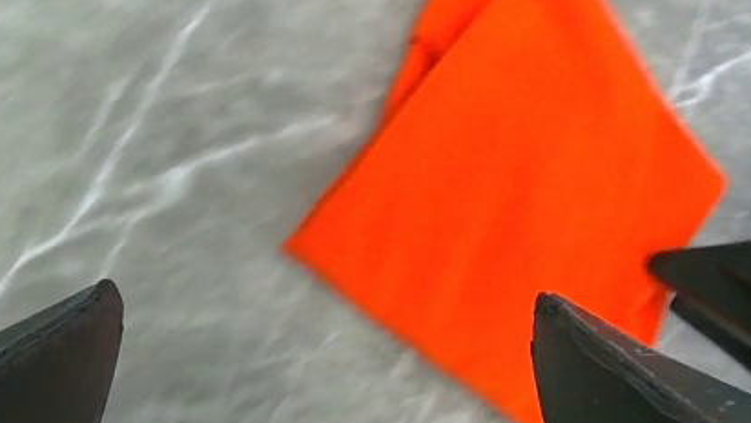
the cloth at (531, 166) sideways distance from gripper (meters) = 0.10 to the right
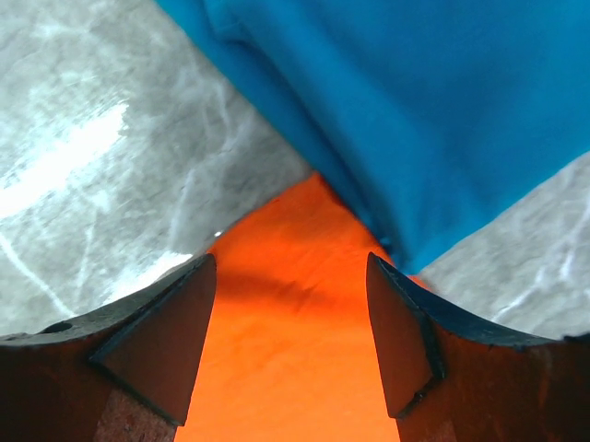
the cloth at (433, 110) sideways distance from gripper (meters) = 0.05 to the right
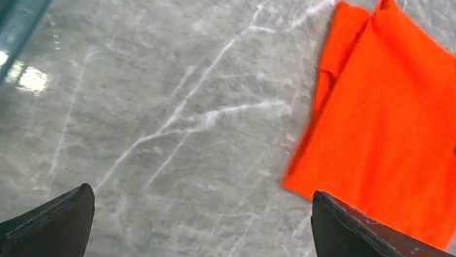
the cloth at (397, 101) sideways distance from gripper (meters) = 0.20 to the right
